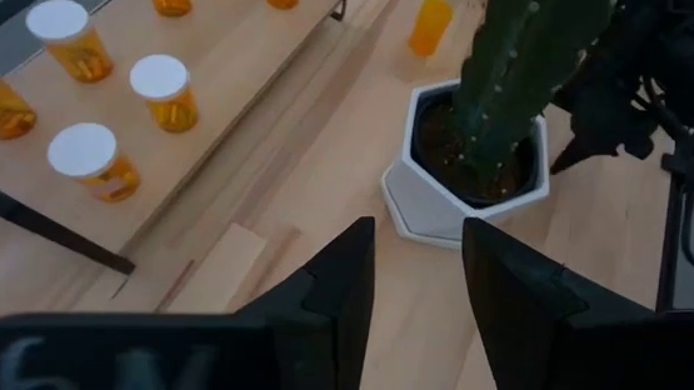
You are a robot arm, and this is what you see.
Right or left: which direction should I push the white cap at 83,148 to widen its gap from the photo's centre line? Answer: left
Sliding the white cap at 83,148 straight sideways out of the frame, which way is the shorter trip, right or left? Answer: left
